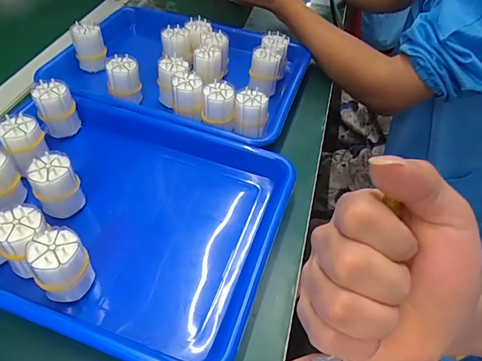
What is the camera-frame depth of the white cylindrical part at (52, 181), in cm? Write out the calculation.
Edge pixels: (41, 156), (71, 216)
Real size parallel to the image plane: about 6.4 cm
Apparent size = sqrt((71 - 41)^2 + (216 - 156)^2) = 67 px
Focal length: about 380 px
Distance from the camera = focal length * real size / apparent size = 380 * 6.4 / 67 = 36.3 cm
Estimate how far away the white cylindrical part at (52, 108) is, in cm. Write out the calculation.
Edge pixels: (40, 79), (60, 138)
Real size parallel to the image plane: about 7.1 cm
Apparent size = sqrt((60 - 40)^2 + (138 - 79)^2) = 62 px
Distance from the camera = focal length * real size / apparent size = 380 * 7.1 / 62 = 43.5 cm
